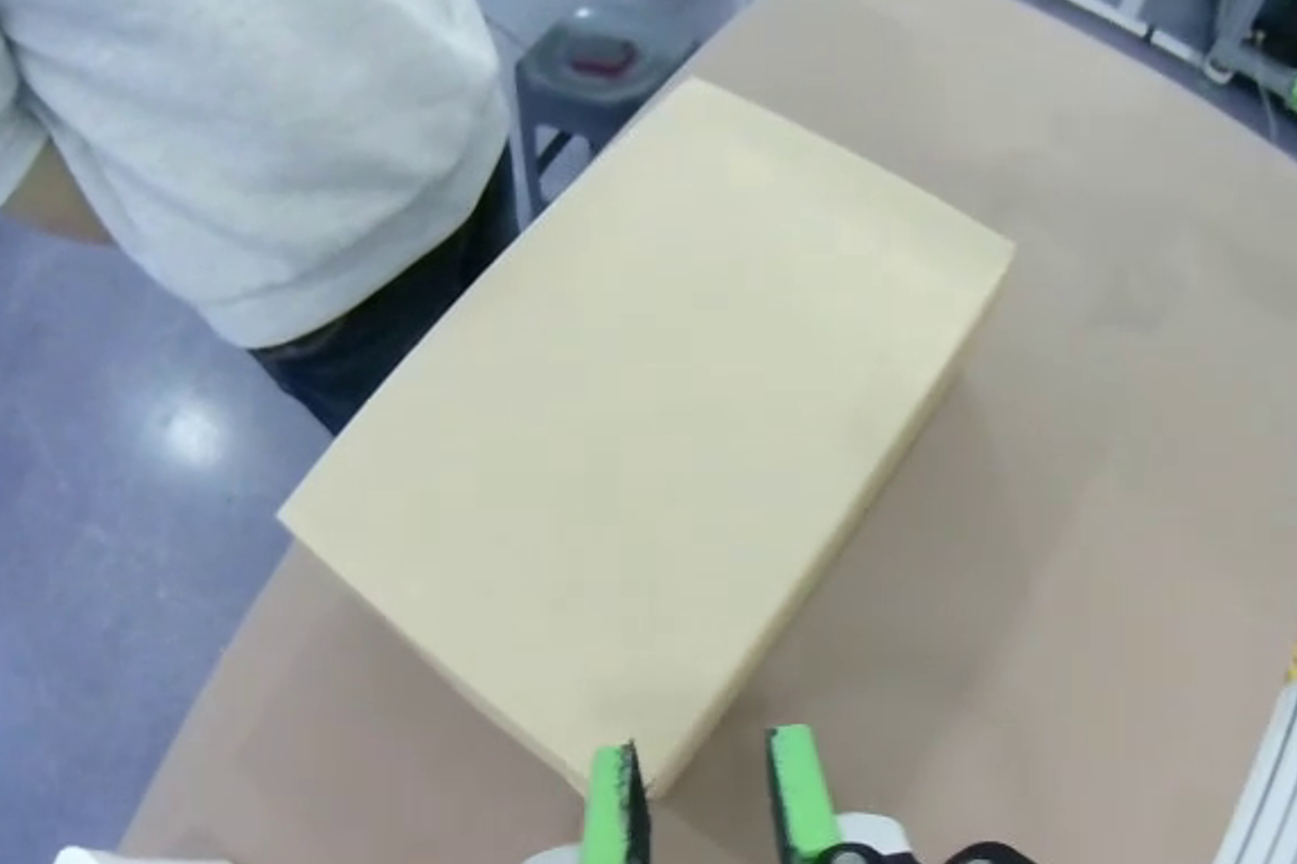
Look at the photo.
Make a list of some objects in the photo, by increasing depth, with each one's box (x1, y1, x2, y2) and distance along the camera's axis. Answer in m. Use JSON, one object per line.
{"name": "beige rectangular box", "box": [282, 81, 1013, 792], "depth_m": 0.356}
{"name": "gray stool", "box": [514, 9, 697, 217], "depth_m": 1.226}

